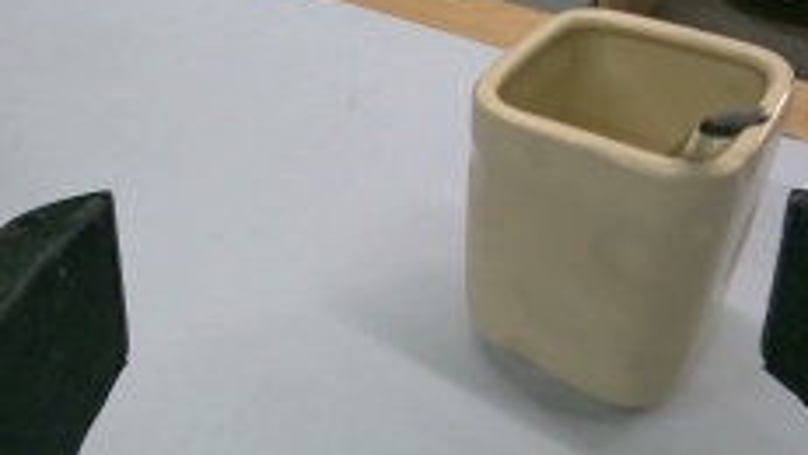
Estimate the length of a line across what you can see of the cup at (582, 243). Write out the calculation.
Physical size: about 12.6 cm
Edges: (541, 370), (657, 21)
Size in pixels = sqrt((657 - 541)^2 + (370 - 21)^2) = 368 px
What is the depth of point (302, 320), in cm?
30.4
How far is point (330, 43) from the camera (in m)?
0.485
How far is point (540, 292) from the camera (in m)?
0.245
